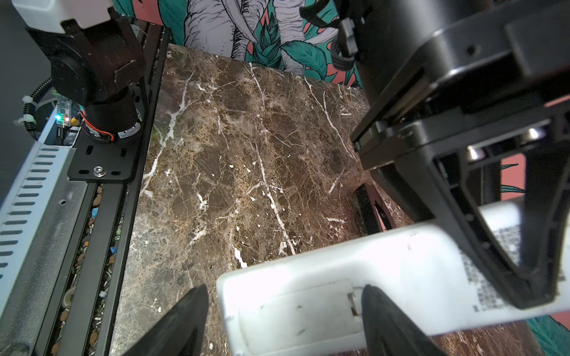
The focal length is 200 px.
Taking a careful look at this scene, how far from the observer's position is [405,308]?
9.5 centimetres

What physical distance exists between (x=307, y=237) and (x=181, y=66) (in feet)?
1.428

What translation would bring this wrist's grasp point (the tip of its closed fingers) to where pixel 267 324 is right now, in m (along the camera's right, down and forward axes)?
(-0.007, 0.016, 0.006)

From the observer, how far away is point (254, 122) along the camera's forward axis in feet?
1.413

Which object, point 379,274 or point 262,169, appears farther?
point 262,169

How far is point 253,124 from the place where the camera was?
427 millimetres

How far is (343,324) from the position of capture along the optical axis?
0.097 m

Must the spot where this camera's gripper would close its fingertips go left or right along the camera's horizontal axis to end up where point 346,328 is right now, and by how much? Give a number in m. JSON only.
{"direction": "right", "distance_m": 0.032}

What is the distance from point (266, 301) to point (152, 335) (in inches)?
2.03

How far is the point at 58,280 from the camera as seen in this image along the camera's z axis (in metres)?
0.216

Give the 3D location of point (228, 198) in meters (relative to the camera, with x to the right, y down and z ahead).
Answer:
(-0.089, 0.021, 0.327)

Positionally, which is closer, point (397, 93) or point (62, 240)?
point (397, 93)

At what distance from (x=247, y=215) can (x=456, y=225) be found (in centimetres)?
27.5

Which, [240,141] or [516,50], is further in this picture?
[240,141]

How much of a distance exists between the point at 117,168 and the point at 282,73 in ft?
1.497

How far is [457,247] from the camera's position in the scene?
93mm

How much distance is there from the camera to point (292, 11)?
511mm

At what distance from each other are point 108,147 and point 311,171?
0.342 m

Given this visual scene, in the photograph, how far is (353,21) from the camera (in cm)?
10.2

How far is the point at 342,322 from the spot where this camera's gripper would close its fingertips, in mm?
32

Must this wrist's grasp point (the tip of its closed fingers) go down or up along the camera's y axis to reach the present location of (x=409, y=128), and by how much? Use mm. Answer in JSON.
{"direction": "up", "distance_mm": 71}

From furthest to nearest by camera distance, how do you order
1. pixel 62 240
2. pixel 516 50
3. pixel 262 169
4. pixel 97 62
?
pixel 262 169 > pixel 62 240 > pixel 97 62 > pixel 516 50

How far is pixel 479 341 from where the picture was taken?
1.149 feet

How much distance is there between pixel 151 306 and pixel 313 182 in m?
0.307

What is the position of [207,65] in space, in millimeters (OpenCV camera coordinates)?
(-178, -265, 474)

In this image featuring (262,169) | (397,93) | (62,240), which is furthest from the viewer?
(262,169)

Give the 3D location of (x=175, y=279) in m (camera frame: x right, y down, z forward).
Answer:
(-0.135, 0.112, 0.252)
